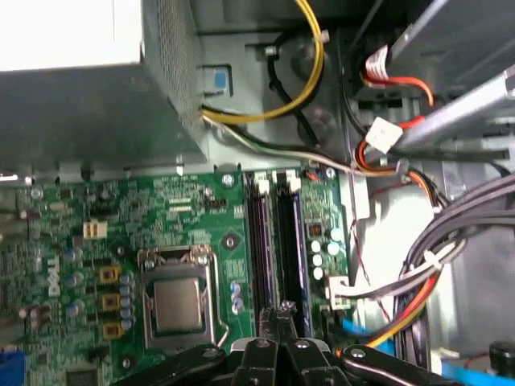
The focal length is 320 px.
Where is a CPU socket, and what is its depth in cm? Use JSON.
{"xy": [175, 285], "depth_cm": 21.3}
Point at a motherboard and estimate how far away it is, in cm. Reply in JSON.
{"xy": [127, 273], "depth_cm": 21.4}
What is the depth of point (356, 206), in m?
0.23
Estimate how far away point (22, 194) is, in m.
0.22
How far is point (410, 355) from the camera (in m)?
0.17
